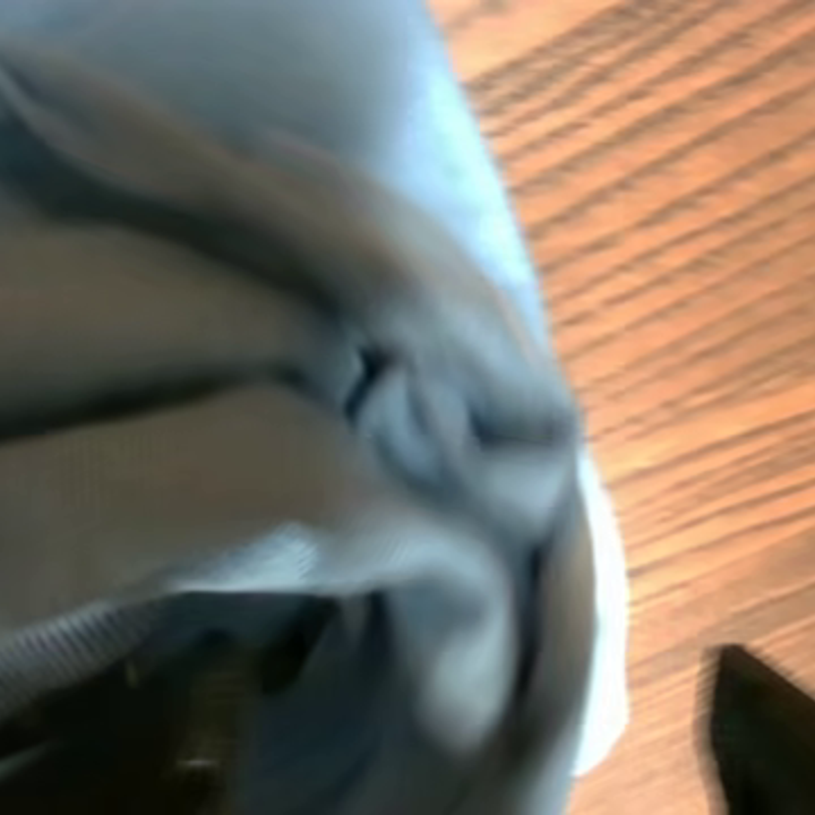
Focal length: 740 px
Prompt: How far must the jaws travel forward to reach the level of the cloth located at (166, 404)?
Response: 0.051 m

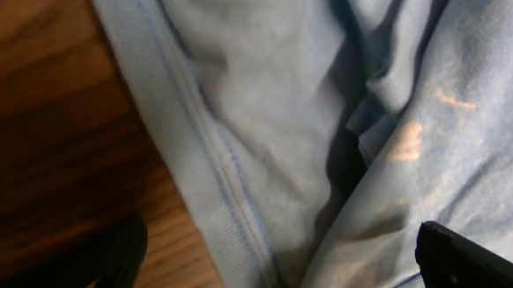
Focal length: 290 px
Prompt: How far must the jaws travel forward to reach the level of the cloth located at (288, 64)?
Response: 0.040 m

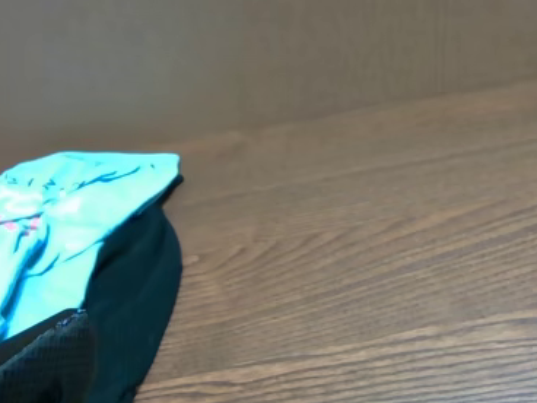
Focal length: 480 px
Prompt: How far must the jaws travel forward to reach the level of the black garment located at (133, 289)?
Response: 0.214 m

